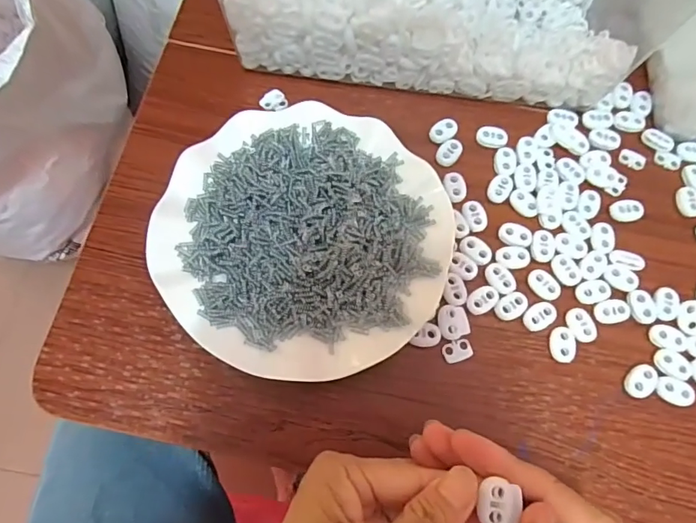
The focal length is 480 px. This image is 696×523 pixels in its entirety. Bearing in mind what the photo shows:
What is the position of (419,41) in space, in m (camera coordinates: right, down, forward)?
(0.048, -0.148, 0.331)

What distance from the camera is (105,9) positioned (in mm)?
759

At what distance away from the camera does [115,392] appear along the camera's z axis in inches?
11.38

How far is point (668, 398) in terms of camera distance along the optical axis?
306mm

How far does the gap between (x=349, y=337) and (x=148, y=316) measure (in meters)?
0.133

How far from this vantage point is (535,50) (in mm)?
365

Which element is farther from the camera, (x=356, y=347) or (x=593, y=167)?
(x=593, y=167)

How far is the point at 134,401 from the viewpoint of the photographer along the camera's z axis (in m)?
0.289

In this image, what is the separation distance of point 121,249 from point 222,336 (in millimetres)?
100

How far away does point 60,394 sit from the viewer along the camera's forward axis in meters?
0.283

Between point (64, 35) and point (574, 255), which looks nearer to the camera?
point (574, 255)

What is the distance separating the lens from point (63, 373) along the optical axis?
0.944 feet

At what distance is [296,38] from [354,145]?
0.086 meters

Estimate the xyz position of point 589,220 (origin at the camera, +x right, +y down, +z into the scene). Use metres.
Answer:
(0.168, -0.028, 0.344)

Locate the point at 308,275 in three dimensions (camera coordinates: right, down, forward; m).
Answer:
(-0.026, 0.009, 0.305)

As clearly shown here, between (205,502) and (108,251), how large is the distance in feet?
0.793

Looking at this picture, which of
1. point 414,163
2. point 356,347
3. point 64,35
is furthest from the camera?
point 64,35

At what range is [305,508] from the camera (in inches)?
8.08

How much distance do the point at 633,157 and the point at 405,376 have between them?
238 millimetres

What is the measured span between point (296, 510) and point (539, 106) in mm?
332

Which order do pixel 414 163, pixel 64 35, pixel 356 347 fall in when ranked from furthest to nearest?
pixel 64 35 → pixel 414 163 → pixel 356 347

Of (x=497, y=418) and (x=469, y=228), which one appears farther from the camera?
(x=469, y=228)

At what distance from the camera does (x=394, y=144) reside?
33.8 cm
